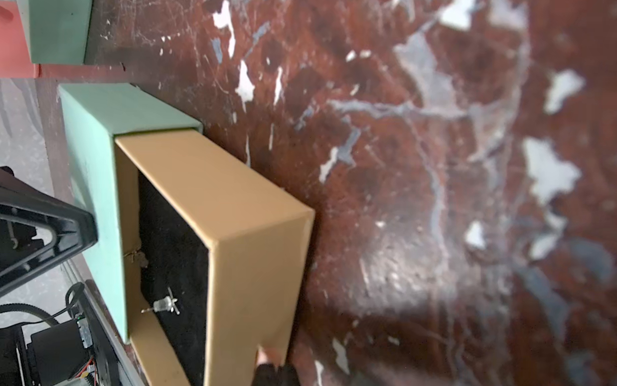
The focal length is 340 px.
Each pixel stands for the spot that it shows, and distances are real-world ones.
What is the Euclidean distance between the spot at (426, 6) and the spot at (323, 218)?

2.0 inches.

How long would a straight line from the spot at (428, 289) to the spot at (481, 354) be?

0.6 inches.

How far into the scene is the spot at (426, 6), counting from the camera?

2.6 inches.

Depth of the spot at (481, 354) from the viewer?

2.8 inches.

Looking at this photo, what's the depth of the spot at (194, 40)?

4.9 inches.

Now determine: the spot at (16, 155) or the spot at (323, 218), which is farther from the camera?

The spot at (16, 155).

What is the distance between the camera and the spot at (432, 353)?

3.0 inches.

